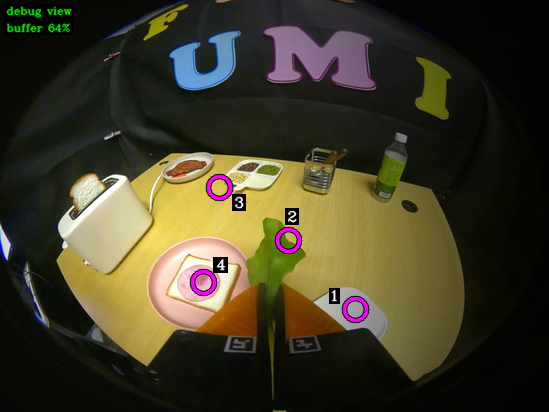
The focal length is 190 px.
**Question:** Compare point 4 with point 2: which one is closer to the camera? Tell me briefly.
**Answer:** Point 4 sits closer.

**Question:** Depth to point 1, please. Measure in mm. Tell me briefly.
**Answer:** Close to 239 millimetres.

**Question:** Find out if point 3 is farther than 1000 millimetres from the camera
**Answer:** no

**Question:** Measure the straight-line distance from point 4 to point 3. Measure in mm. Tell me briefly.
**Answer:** Looks like 358 millimetres.

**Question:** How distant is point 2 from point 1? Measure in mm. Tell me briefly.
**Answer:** The distance is about 206 millimetres.

